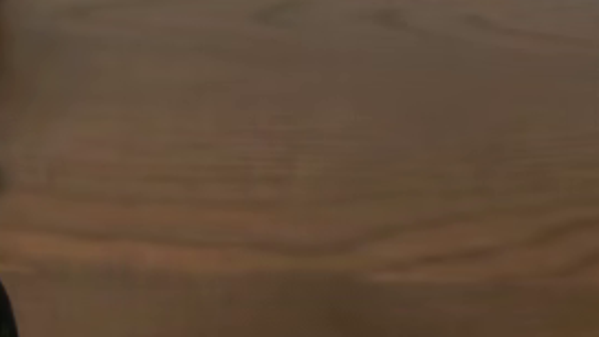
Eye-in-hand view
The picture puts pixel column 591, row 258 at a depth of 336 millimeters.
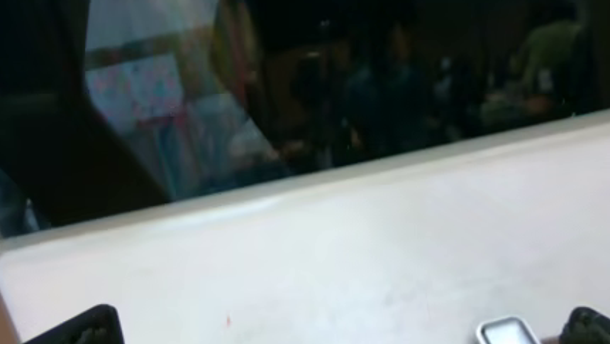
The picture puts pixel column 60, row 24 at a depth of 702 millimeters.
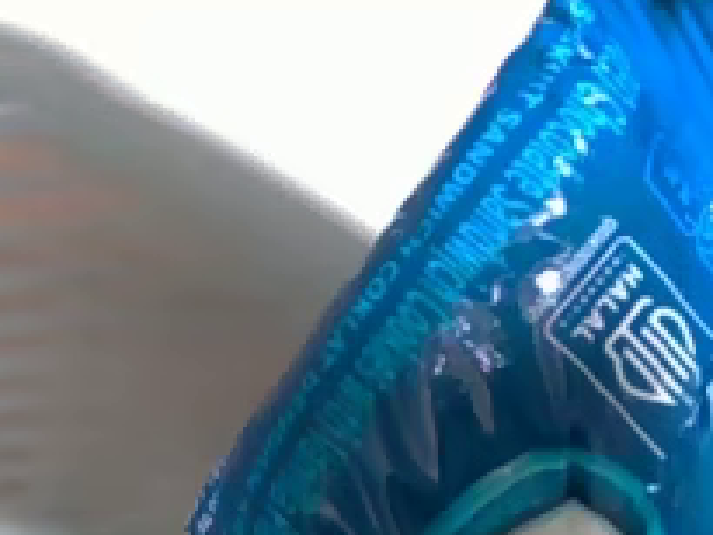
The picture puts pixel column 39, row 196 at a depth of 403 millimeters.
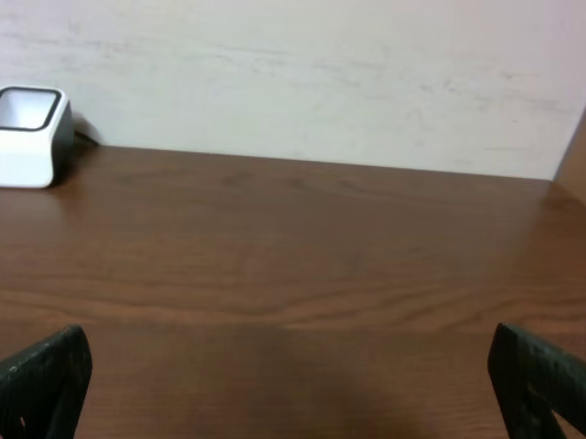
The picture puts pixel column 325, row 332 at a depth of 315 millimeters.
